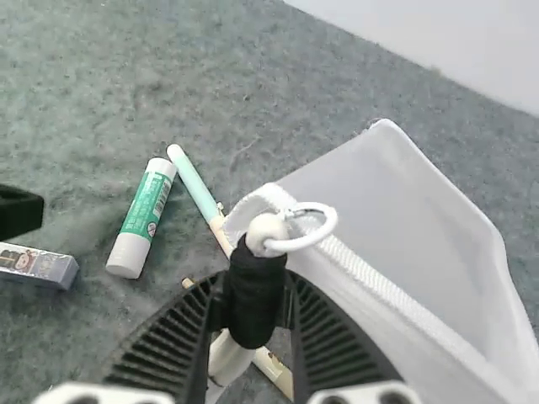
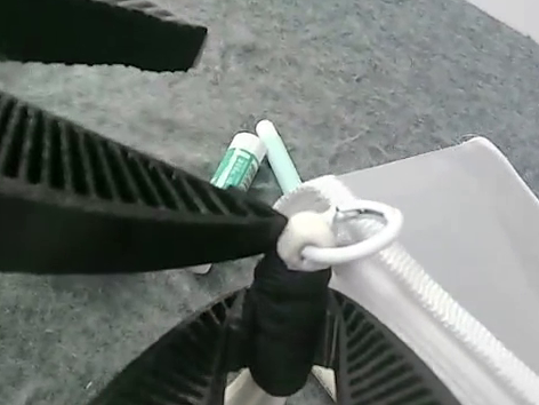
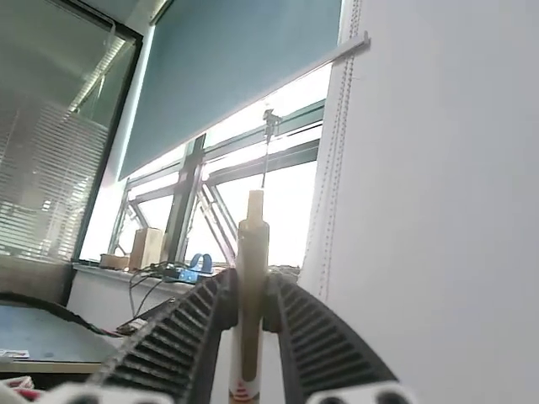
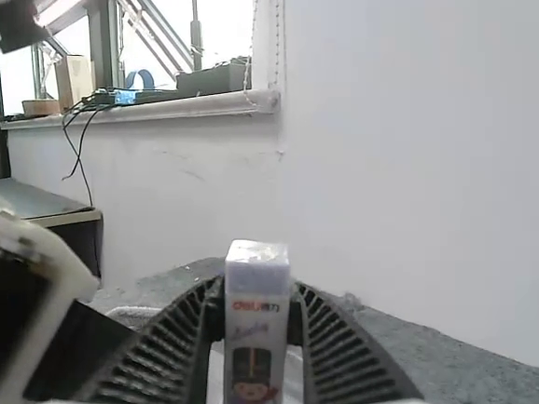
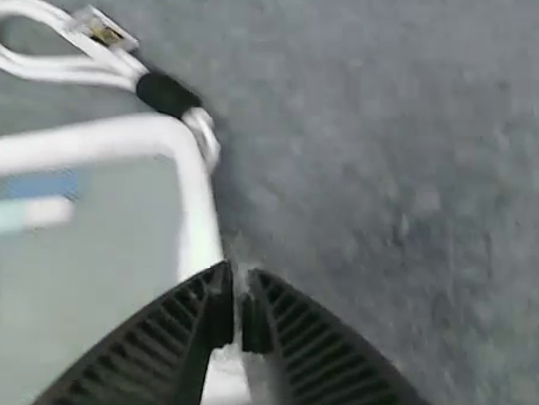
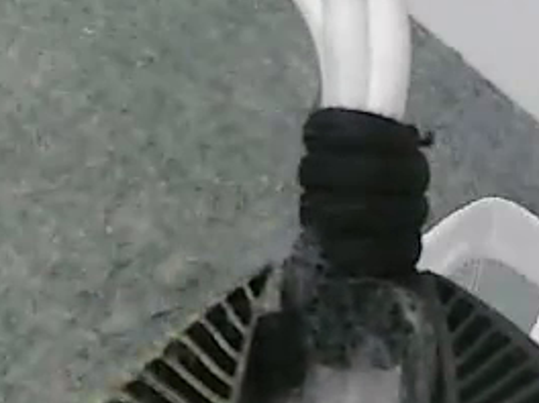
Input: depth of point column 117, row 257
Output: roughly 42.4 centimeters
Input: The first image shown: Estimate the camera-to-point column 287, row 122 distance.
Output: roughly 35.3 centimeters
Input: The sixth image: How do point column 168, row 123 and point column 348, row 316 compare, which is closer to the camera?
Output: point column 348, row 316
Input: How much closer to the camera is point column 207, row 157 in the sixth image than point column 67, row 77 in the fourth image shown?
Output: 96.6 centimeters
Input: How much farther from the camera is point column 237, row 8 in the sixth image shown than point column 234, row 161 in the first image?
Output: 20.5 centimeters
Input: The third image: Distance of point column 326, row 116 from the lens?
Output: roughly 86.4 centimeters
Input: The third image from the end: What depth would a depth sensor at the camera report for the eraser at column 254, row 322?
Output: roughly 11.6 centimeters
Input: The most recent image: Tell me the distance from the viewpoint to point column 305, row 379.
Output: roughly 12.2 centimeters
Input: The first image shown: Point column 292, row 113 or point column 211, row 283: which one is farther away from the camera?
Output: point column 292, row 113
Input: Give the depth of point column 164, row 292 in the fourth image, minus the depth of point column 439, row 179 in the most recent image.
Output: 10.9 centimeters
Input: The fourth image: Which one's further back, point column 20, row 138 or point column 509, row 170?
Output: point column 20, row 138
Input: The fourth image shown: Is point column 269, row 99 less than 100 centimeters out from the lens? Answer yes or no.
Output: yes
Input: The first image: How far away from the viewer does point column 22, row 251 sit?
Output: roughly 21.8 centimeters
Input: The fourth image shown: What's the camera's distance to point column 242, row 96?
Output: roughly 62.8 centimeters
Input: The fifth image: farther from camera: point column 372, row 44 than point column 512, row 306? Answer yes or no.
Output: yes
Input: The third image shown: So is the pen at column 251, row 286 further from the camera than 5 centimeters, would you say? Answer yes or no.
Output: yes
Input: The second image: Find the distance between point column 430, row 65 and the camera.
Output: roughly 40.8 centimeters
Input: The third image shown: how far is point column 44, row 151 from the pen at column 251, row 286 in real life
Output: roughly 265.0 centimeters
